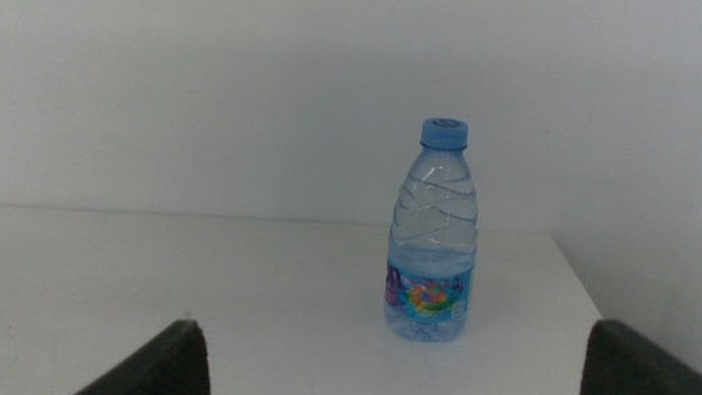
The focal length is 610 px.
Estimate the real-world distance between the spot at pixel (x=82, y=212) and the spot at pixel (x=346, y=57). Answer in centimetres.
The Euclidean distance from the spot at pixel (x=82, y=212) to the spot at pixel (x=346, y=57) measures 32.2 centimetres.
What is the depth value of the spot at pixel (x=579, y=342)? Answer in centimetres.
The spot at pixel (x=579, y=342) has a depth from the camera of 49.0 centimetres.
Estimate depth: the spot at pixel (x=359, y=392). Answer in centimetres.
The distance between the lens and the spot at pixel (x=359, y=392) is 42.1 centimetres.
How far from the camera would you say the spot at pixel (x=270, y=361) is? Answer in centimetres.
The depth of the spot at pixel (x=270, y=361) is 44.9 centimetres.
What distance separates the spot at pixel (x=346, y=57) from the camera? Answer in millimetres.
The spot at pixel (x=346, y=57) sits 596 millimetres from the camera.
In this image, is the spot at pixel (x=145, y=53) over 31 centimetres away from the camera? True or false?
true
